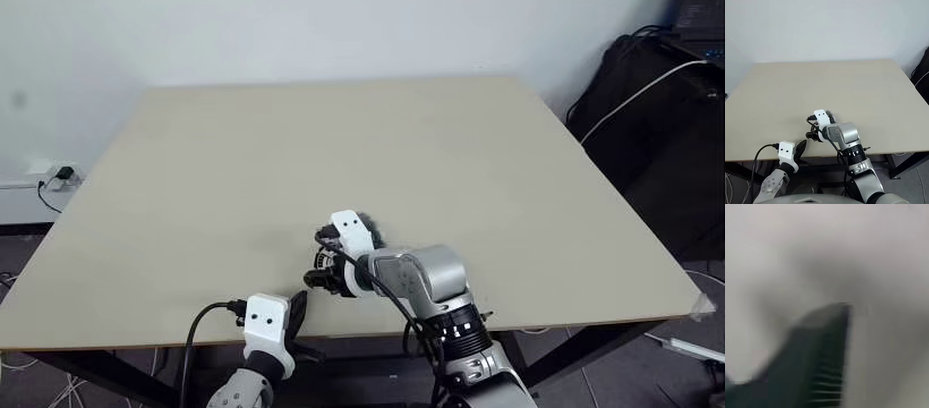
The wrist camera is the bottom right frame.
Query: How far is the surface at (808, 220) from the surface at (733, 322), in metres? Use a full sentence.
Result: The vector from the surface at (808, 220) to the surface at (733, 322) has a length of 0.062 metres.
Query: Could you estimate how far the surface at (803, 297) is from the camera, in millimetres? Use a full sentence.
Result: The z-distance from the camera to the surface at (803, 297) is 177 millimetres.
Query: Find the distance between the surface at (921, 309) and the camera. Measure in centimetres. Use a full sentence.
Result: The distance between the lens and the surface at (921, 309) is 14.1 centimetres.
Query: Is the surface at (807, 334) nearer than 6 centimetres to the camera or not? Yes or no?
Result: no
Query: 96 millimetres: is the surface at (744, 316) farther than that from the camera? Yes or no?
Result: yes
